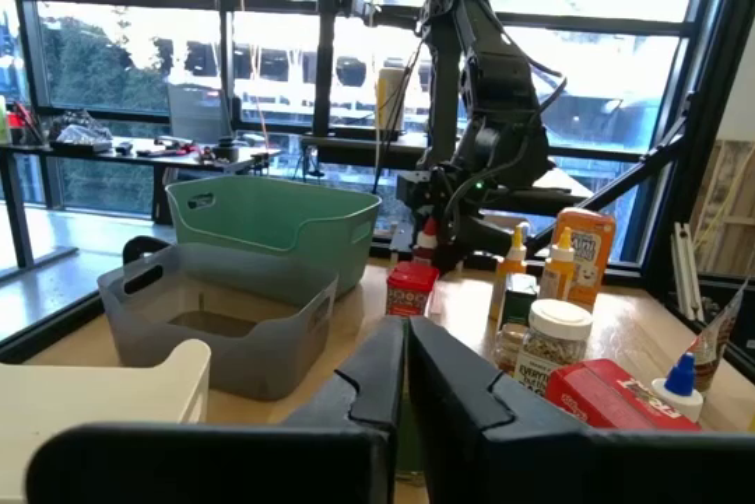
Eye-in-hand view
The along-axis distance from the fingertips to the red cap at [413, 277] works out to 332 mm.
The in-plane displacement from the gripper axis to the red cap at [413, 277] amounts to 44 mm to the right and 123 mm down.
